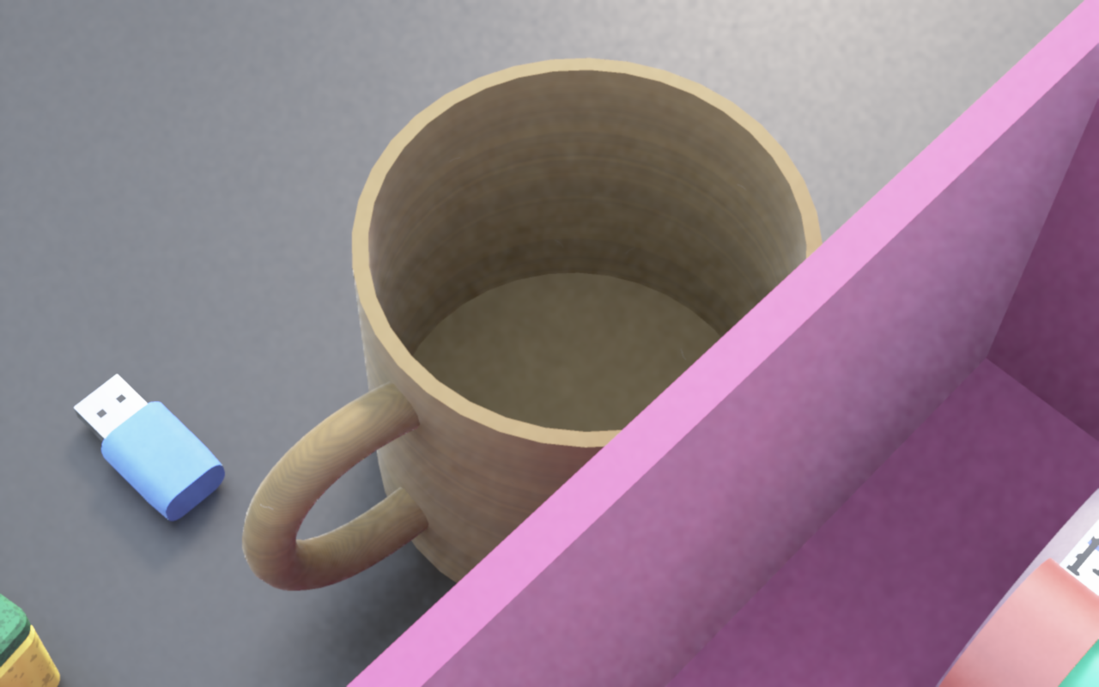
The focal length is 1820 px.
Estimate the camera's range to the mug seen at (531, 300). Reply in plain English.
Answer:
Maybe 0.415 m.
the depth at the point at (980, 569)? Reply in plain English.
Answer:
About 0.383 m.
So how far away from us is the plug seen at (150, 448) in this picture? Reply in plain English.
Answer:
Looks like 0.386 m.
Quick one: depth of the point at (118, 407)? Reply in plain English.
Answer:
0.394 m.
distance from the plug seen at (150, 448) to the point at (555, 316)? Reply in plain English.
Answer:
Looks like 0.095 m.
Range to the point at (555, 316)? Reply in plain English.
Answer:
0.413 m from the camera.
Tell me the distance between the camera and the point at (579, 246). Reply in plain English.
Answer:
The depth is 0.410 m.
